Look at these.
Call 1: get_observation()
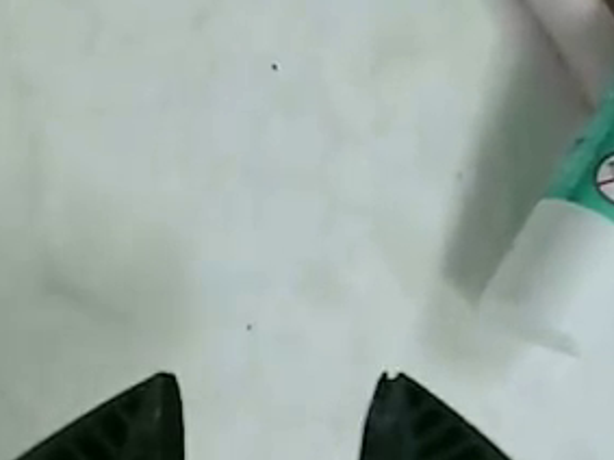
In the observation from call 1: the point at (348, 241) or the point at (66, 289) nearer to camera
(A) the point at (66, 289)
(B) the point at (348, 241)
(A) the point at (66, 289)

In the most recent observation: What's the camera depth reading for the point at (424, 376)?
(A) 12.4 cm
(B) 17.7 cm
(B) 17.7 cm

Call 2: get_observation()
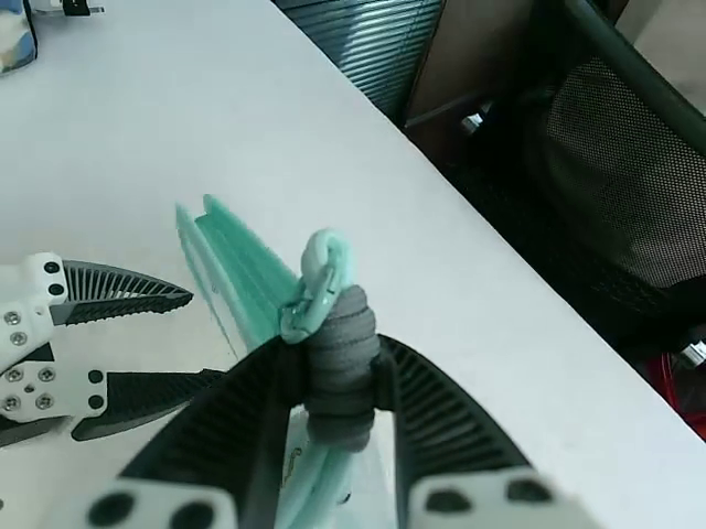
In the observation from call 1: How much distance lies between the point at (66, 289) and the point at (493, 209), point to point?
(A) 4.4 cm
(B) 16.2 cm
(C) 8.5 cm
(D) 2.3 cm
(C) 8.5 cm

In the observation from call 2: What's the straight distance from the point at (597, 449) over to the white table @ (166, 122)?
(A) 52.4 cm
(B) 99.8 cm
(A) 52.4 cm

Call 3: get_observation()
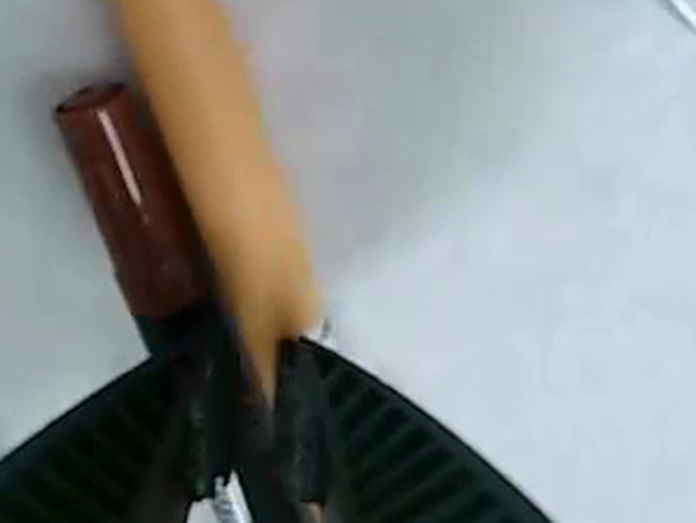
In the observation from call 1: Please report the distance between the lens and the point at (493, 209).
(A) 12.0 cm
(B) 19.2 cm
(B) 19.2 cm

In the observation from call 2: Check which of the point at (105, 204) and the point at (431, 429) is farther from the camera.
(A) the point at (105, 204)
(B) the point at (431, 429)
(A) the point at (105, 204)

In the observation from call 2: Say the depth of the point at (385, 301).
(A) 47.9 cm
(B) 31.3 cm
(A) 47.9 cm

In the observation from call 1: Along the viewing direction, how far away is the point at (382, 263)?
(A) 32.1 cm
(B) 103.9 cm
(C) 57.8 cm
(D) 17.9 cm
(D) 17.9 cm

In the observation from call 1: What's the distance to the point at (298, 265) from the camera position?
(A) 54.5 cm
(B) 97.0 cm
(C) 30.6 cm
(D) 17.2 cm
(D) 17.2 cm

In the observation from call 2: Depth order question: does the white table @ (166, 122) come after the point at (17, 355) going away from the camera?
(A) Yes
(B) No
(A) Yes

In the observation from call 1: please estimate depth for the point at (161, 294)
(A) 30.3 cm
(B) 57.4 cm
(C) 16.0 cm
(C) 16.0 cm

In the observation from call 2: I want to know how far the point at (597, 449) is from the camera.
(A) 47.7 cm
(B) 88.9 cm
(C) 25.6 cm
(A) 47.7 cm

